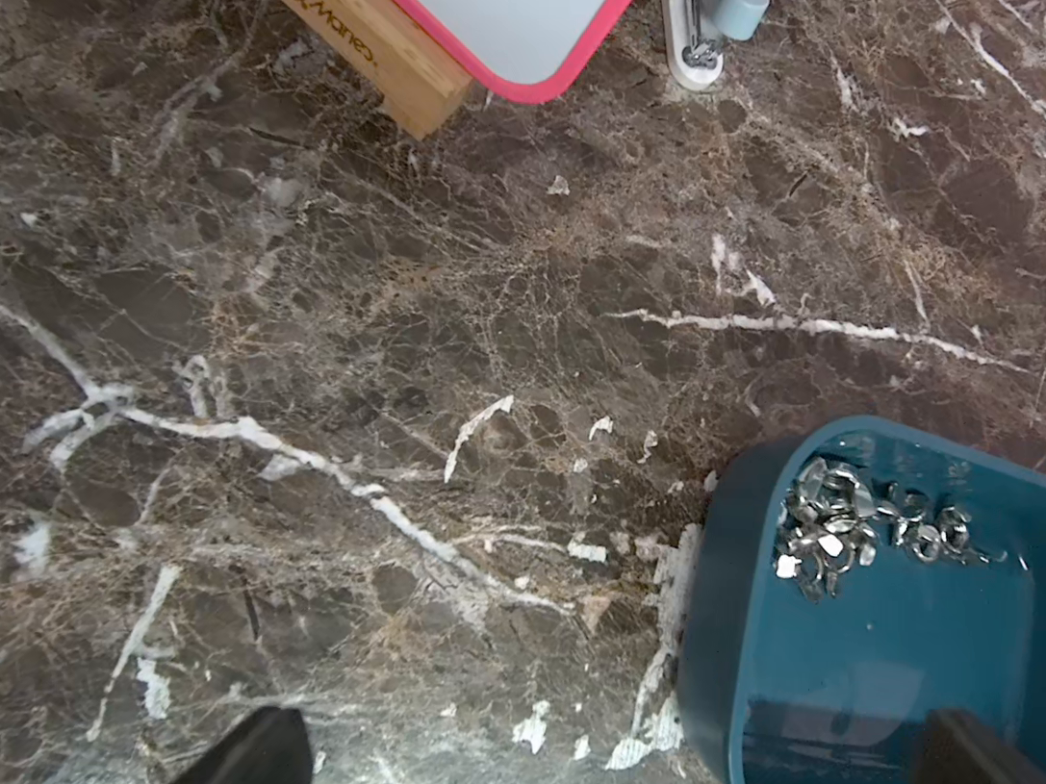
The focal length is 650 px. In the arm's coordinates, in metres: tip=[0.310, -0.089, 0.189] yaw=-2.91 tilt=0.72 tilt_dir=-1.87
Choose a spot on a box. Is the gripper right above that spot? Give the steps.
Box: at (886, 700)
Spot straight below the gripper: (431, 574)
Error right in the picture ≈ 0.228 m
Error up in the picture ≈ -0.073 m
Picture right, in the arm's axes = (cos(yaw), sin(yaw)) = (cos(-2.91), sin(-2.91)) = (-0.973, -0.230)
Picture up, in the arm's axes = (-sin(yaw), cos(yaw)) = (0.230, -0.973)
Move = error right * picture right + error up * picture up = 0.228 * (-0.973, -0.230) + (-0.073) * (0.230, -0.973) = (-0.239, 0.019) m
Goal = tip + move = (0.310, -0.089) + (-0.239, 0.019) = (0.071, -0.070) m
Length of the move = sqrt((-0.239)^2 + 0.019^2) = 0.240 m
Lined up (within 0.02 m)? 0.240 >= 0.02, so no
